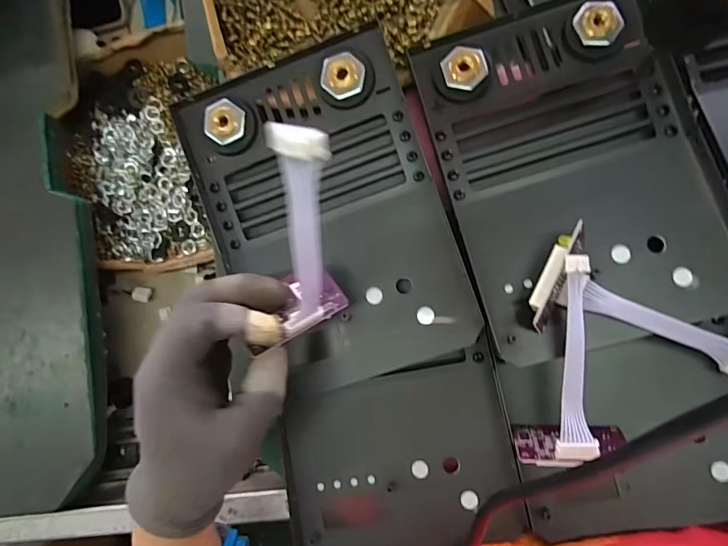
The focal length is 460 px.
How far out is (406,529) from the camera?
0.304 meters

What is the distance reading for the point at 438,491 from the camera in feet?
0.994

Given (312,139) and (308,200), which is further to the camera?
(308,200)

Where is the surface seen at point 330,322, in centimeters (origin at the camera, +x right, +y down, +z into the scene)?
(-2.3, 3.5, 31.7)

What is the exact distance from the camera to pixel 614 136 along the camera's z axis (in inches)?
12.02

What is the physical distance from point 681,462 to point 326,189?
281 mm

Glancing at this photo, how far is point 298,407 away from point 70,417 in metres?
0.203

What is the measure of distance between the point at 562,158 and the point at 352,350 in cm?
19.5

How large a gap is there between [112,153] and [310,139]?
349 millimetres

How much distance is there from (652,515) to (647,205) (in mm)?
194

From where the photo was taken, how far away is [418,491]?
0.305 metres

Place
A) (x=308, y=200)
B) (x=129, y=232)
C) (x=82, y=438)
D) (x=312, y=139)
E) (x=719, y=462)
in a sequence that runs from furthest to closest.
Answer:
(x=129, y=232) → (x=82, y=438) → (x=719, y=462) → (x=308, y=200) → (x=312, y=139)

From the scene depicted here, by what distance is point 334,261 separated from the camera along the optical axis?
1.002 feet

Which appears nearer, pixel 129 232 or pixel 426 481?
pixel 426 481

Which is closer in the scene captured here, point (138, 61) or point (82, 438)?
point (82, 438)

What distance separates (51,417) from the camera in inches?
14.95

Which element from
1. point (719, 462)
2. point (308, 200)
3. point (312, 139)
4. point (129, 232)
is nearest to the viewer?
point (312, 139)

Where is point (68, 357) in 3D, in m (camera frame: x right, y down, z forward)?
(-0.243, 0.070, 0.376)

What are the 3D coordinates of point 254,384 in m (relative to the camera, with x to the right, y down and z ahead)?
(-0.055, 0.056, 0.231)

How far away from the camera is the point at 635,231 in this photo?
312mm

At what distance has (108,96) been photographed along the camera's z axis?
0.450m

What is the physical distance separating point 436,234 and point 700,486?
220mm

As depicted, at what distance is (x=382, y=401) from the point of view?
0.320m
